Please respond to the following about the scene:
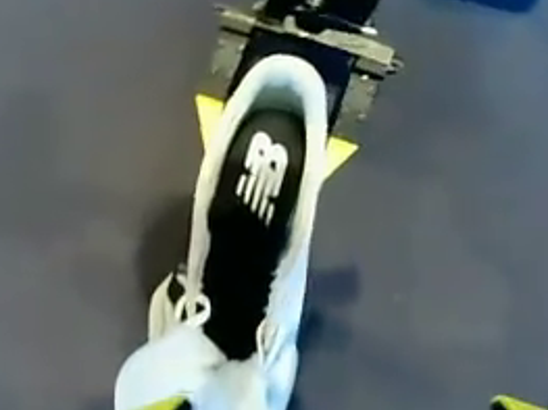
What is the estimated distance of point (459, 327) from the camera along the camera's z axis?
1.115 feet

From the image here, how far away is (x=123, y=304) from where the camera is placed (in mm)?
327

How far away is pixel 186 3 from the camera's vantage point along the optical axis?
0.36m

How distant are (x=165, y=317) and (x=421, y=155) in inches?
9.52

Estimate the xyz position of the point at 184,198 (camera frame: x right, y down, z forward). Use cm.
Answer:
(-7.0, -0.5, 33.9)

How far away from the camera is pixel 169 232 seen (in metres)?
0.34

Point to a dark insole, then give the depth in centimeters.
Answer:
[246,200], 30.5 centimeters

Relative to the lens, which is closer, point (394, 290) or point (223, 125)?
point (223, 125)

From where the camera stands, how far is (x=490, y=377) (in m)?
0.34

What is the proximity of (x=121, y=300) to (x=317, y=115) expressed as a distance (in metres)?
0.21

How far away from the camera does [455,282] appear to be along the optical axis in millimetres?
344

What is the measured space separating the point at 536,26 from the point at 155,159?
40.2 centimetres

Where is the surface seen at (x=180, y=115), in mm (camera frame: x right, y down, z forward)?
(-77, -72, 346)

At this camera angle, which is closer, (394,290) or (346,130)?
(346,130)

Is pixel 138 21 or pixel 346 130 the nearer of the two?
pixel 346 130

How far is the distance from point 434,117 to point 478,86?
0.06 metres

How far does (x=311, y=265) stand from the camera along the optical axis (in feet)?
1.11

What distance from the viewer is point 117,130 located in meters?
0.34
